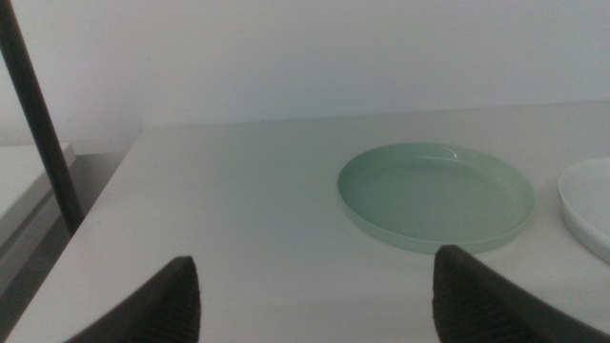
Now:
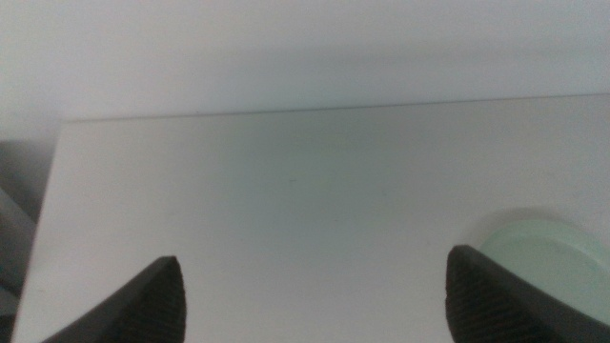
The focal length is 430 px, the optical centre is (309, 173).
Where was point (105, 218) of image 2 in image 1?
[169, 181]
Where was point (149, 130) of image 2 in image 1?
[217, 132]
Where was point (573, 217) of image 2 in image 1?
out of view
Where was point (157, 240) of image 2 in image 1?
[217, 192]
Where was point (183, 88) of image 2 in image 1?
[250, 87]
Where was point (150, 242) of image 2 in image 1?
[209, 193]
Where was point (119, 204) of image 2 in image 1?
[184, 172]
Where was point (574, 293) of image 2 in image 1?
out of view
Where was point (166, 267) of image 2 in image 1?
on the gripper
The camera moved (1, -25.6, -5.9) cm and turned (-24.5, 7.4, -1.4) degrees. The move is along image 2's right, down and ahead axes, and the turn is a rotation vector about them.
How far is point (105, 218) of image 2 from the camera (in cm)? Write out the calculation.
In image 1: (169, 181)
Lens distortion: small
Corrected for the turn = (169, 181) rotated by (24.5, -7.4, 1.4) degrees = (89, -24)
Shift in y = -24 − 218 = -242 px
Pixels from centre = -24 − 173 = -197 px
Depth = (focal length × move down − pixels from centre × move ahead) / shift = (430 × (-25.6) − (-197) × (-5.9)) / (-242) = (-11008 − 1162.3) / (-242) = -12170.3 / (-242) = 50.3 cm
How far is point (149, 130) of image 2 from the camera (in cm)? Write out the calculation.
In image 1: (217, 132)
Lens distortion: small
Corrected for the turn = (217, 132) rotated by (24.5, -7.4, 1.4) degrees = (141, -85)
Shift in y = -85 − 130 = -215 px
Pixels from centre = -85 − 173 = -258 px
Depth = (focal length × move down − pixels from centre × move ahead) / shift = (430 × (-25.6) − (-258) × (-5.9)) / (-215) = (-11008 − 1522.2) / (-215) = -12530.2 / (-215) = 58.3 cm
